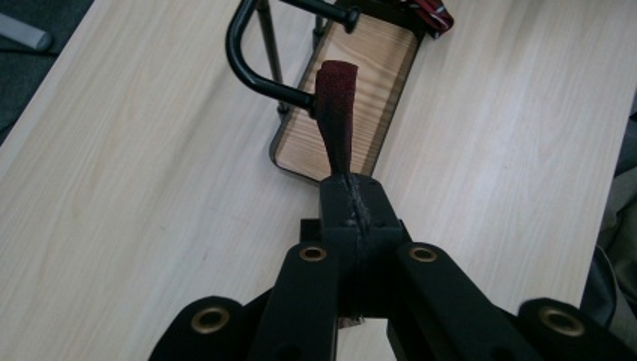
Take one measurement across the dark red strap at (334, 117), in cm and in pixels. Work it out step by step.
Actual size ≈ 1.4 cm
Opposite edges: (315, 116), (351, 118)
Size in pixels = sqrt((351 - 315)^2 + (118 - 116)^2) = 36 px
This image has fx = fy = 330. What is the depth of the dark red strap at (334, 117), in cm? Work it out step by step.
Depth = focal length * actual size / size in pixels = 330 * 1.4 / 36 = 12.8 cm
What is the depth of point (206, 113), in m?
0.348
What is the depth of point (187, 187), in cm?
33.2
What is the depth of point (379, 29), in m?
0.352
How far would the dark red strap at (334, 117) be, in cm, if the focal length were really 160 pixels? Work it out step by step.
Depth = focal length * actual size / size in pixels = 160 * 1.4 / 36 = 6.2 cm
